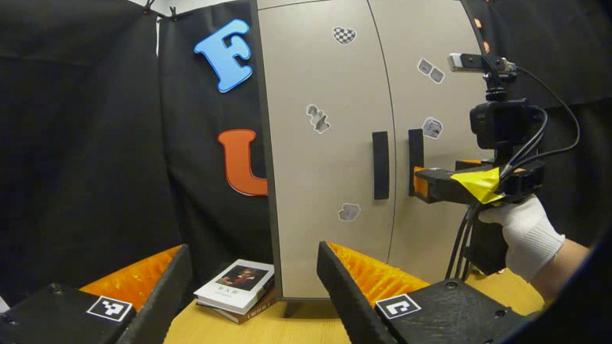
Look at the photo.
Between point column 84, row 228 and point column 235, row 150, the object deeper in the scene is point column 235, row 150.
The book seen at column 238, row 284 is at a depth of 74.5 centimetres.
Given point column 371, row 265 and point column 331, row 40, the farther one from the lens is point column 331, row 40.
The distance from the camera to point column 168, row 75 is 89.2 centimetres.
